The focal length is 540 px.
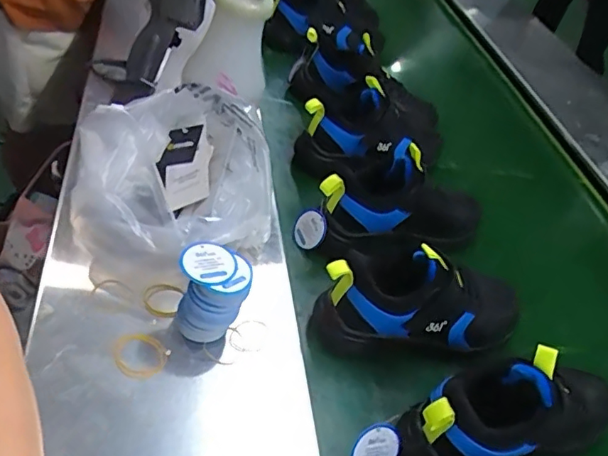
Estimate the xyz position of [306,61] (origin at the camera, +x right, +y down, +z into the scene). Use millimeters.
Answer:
(4, -260, 846)

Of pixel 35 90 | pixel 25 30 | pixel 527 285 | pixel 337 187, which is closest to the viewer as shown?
pixel 337 187

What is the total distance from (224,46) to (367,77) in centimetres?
19.0

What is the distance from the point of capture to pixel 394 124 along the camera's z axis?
2.493ft

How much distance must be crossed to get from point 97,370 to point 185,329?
80 millimetres

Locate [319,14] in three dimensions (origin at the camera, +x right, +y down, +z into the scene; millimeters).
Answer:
(29, -390, 990)

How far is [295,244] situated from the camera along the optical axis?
25.61 inches

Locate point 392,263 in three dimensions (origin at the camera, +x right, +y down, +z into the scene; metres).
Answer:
(0.087, 0.035, 0.534)

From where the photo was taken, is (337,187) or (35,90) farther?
(35,90)

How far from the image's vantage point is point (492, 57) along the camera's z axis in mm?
1095

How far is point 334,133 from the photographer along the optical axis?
0.71m

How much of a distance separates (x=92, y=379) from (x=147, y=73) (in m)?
0.44

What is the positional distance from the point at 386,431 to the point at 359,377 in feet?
0.25

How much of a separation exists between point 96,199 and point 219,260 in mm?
132

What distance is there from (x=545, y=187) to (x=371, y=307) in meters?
0.52

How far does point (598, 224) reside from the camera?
0.82 m

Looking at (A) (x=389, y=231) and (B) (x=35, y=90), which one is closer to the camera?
(A) (x=389, y=231)

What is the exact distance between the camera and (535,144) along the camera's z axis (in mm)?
1027

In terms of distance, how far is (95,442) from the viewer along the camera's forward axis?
408 millimetres

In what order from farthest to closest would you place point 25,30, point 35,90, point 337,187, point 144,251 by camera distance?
point 35,90
point 25,30
point 337,187
point 144,251

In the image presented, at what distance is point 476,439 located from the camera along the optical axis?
0.44m

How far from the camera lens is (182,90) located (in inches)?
23.61

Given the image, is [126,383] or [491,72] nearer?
[126,383]
